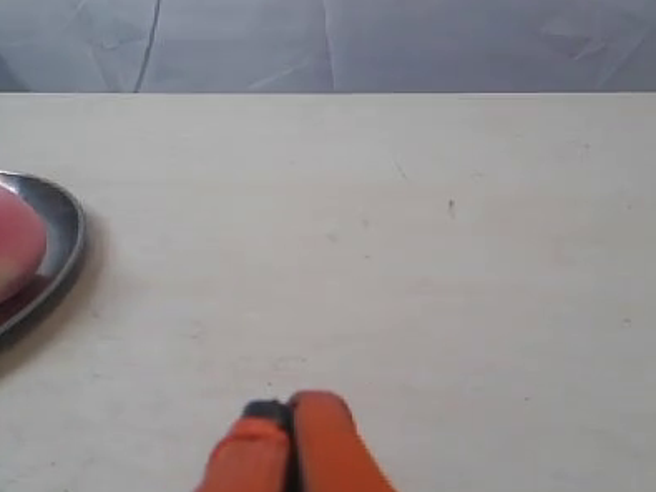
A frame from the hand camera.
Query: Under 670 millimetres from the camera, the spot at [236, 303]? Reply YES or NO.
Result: YES
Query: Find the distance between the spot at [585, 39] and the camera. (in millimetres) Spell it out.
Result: seven hundred forty-four millimetres
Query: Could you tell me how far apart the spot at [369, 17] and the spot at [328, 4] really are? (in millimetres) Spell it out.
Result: forty-two millimetres
